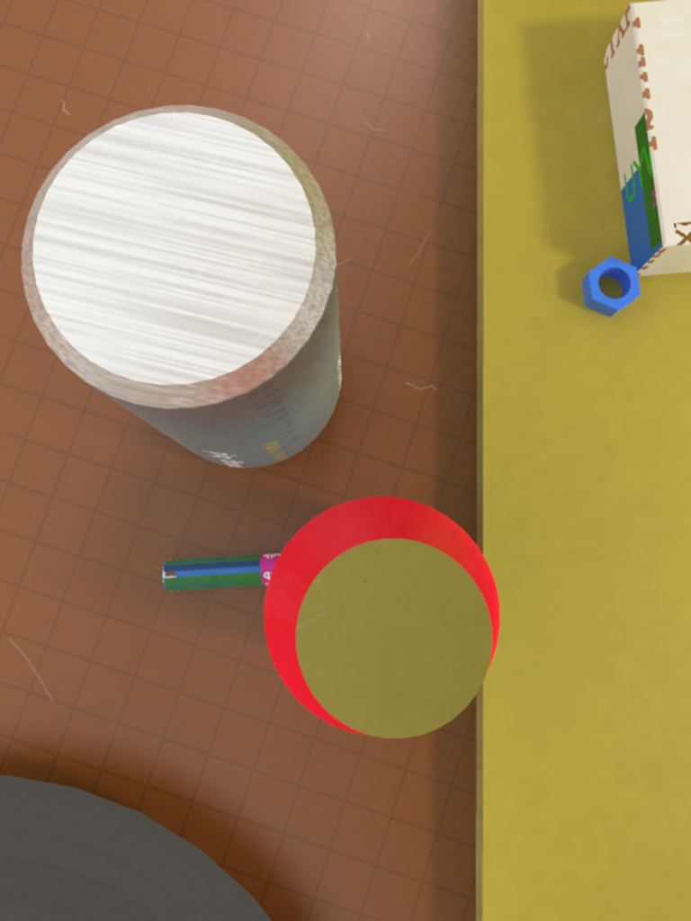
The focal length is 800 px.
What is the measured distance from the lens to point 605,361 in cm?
27.1

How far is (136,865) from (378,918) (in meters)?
0.081

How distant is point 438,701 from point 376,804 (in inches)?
6.56

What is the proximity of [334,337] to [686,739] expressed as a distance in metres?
0.173

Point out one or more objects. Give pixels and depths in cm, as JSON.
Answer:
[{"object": "bottle", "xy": [382, 617], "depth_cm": 12.3}, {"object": "nut", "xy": [618, 273], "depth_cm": 27.0}]

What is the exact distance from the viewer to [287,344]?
0.164m

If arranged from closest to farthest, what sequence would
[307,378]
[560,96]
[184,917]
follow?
[307,378] → [184,917] → [560,96]

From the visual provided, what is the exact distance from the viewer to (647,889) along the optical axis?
25.2 cm

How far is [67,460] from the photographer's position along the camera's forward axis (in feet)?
0.926

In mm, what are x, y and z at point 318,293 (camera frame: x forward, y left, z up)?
(165, 5, 34)

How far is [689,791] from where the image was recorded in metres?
0.255

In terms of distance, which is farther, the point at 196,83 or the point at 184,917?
the point at 196,83

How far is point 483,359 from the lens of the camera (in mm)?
272

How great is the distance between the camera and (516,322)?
27.3cm

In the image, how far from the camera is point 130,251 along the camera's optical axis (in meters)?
0.164

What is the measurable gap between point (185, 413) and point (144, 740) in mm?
149

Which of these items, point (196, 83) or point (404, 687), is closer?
point (404, 687)

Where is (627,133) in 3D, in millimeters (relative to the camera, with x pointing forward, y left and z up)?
(268, -94, 109)
